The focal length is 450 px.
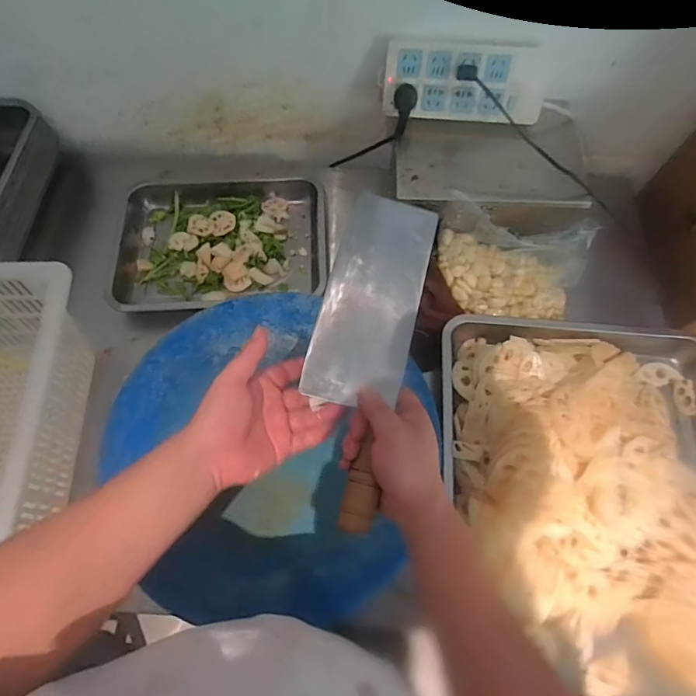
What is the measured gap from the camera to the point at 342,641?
31.4 centimetres

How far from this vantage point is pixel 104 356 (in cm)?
71.0

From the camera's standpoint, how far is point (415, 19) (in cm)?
62.9

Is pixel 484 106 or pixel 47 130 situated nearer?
pixel 484 106

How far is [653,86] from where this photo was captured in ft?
2.276

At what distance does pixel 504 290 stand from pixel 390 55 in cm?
37.5

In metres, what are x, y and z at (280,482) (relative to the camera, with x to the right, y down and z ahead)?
(-0.083, 0.165, 0.558)

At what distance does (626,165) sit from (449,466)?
656 millimetres

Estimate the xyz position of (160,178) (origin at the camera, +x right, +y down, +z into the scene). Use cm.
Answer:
(-35.9, -32.4, 86.8)

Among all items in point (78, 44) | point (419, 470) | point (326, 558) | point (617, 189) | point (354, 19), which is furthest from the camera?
point (617, 189)

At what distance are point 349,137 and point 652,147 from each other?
0.527m

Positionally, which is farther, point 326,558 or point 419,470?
point 326,558

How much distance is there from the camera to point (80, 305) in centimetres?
72.7

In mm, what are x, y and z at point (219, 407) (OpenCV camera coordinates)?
(-108, 50, 382)

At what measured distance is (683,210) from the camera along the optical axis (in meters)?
0.747

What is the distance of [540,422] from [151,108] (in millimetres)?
826

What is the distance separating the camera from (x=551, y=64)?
2.094ft

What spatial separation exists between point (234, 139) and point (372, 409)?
659 mm

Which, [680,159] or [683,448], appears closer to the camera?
[683,448]

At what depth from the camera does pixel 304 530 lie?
0.540m

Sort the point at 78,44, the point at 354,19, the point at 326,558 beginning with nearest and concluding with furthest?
the point at 326,558 → the point at 354,19 → the point at 78,44

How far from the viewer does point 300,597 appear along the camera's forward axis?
0.505 metres

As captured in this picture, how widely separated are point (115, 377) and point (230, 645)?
50.7 cm
